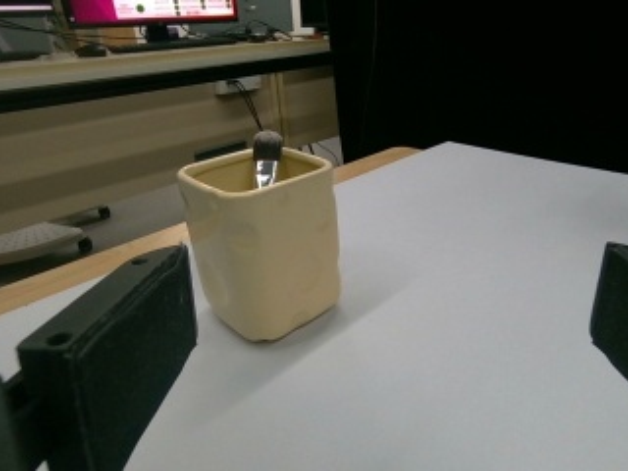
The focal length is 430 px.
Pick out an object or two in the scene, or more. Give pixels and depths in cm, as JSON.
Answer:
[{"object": "cup", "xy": [263, 252], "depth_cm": 25.4}]

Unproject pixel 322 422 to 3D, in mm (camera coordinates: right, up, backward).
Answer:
(5, -100, -228)

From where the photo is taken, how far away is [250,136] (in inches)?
66.04

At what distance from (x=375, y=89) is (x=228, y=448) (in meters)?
1.47

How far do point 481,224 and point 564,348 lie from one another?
0.18 metres

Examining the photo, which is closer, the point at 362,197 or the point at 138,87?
the point at 362,197

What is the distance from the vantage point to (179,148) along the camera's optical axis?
152.3 centimetres

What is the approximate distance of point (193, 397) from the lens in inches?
10.00

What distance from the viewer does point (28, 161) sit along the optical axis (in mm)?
1259

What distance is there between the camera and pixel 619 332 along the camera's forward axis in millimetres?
80

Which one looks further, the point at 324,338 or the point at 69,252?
the point at 69,252

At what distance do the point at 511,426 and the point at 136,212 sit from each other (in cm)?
219.8

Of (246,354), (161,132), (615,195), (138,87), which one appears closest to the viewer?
(246,354)

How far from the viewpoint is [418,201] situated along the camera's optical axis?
484 millimetres

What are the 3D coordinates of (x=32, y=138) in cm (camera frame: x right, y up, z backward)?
(-78.3, 27.2, -124.3)

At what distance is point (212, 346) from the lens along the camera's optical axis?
0.959 ft

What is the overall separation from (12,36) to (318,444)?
2.17 meters

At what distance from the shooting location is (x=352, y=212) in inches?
18.48
